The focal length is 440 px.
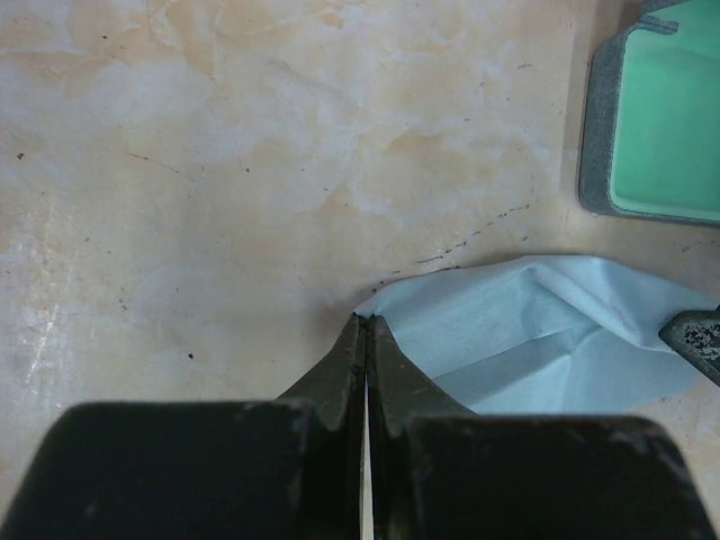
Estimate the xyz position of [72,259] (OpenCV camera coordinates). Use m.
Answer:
(-0.087, -0.003, 0.129)

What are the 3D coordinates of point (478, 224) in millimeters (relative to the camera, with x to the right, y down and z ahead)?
(41, -17, 160)

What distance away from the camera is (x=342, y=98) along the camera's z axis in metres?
0.14

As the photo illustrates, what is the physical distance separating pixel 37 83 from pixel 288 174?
74mm

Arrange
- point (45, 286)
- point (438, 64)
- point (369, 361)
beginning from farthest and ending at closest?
point (438, 64) > point (45, 286) > point (369, 361)

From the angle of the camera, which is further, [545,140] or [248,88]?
[545,140]

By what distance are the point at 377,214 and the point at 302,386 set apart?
0.252ft

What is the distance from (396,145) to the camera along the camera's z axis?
15.0cm

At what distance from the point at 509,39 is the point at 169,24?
0.11 m

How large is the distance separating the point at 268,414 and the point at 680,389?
0.20m

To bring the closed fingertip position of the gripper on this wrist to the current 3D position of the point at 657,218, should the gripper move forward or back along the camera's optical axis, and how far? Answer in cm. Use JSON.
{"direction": "forward", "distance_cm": 2.0}

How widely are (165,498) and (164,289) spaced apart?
117 mm

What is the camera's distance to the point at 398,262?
0.506ft

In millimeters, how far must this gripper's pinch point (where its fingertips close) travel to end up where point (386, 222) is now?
37

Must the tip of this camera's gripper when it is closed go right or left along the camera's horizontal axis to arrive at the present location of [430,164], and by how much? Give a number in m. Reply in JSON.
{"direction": "right", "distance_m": 0.022}

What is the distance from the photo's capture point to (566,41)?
0.16 metres

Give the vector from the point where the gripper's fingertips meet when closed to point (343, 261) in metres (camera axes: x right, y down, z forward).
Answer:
(-0.008, -0.022, 0.000)

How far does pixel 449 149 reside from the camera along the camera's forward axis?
15.5cm

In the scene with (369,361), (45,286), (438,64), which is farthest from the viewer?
(438,64)

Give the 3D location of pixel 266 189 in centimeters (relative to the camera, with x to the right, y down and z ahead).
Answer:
(-3.2, -2.6, 14.1)

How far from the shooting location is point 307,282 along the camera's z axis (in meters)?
0.15

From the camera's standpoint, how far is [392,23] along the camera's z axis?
0.15 metres

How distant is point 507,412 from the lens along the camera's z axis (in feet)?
0.11

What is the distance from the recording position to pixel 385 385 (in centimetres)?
8.8

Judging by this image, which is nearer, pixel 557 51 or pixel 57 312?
pixel 57 312

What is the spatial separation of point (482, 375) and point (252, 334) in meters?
0.08
